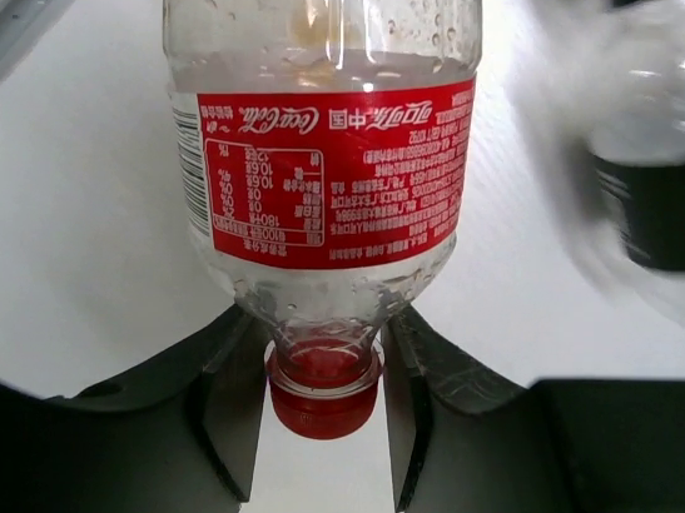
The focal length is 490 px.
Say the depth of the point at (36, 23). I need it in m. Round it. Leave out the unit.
0.16
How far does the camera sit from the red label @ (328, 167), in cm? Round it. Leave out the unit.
8
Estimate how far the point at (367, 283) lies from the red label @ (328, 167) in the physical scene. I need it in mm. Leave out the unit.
25
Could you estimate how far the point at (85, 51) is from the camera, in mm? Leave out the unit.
161
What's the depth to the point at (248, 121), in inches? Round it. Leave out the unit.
3
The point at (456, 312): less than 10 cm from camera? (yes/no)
No
